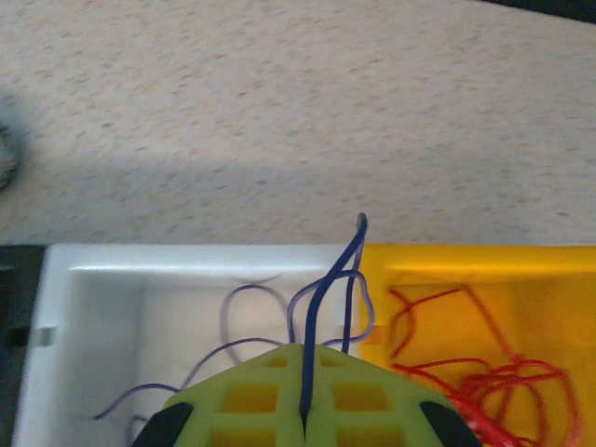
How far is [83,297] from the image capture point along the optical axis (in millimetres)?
143

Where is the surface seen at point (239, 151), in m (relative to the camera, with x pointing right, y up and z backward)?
(-0.039, 0.050, -0.239)

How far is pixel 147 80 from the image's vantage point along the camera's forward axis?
0.819ft

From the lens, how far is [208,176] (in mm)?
234

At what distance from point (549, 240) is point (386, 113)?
0.442ft

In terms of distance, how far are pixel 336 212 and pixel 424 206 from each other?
2.25 inches

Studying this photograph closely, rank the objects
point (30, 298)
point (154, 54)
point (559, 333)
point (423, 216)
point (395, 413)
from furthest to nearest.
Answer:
point (154, 54)
point (423, 216)
point (559, 333)
point (30, 298)
point (395, 413)

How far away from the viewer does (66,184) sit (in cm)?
22.9

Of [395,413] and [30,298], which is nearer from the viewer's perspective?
[395,413]

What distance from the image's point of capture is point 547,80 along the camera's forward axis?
0.26 meters

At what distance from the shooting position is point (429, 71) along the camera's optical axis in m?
0.26

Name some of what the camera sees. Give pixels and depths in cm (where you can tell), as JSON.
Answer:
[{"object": "dark blue cable", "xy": [319, 293]}, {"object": "yellow bin", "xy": [559, 298], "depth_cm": 18.1}, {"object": "white bin", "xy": [84, 279], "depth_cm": 14.2}]

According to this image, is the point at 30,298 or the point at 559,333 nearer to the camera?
the point at 30,298

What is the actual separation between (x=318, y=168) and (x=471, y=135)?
0.357ft

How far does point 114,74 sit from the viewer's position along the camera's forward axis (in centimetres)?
25.0

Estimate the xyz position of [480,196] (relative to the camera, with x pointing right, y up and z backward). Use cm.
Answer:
(11.9, 2.1, -23.8)

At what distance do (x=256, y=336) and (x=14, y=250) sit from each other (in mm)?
122

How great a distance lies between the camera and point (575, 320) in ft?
0.56
